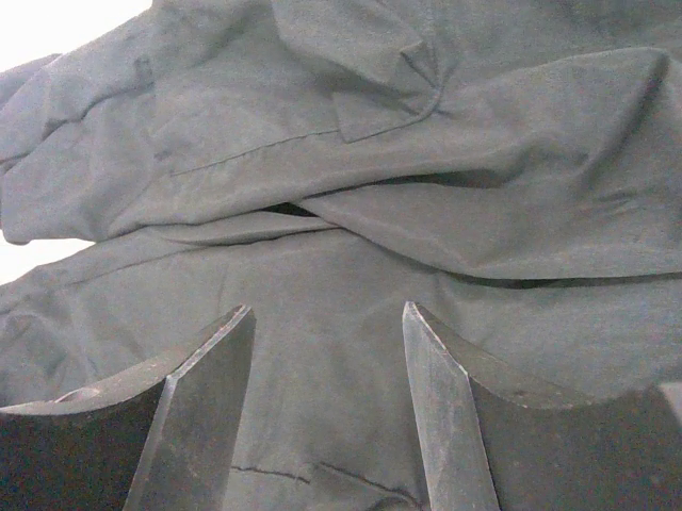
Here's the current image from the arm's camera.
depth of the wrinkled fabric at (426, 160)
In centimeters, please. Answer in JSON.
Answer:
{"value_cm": 19.4}
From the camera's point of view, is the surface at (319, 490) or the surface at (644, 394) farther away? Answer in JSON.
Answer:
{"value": "surface at (319, 490)"}
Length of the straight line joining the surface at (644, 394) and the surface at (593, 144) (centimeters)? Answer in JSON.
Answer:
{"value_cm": 16.8}
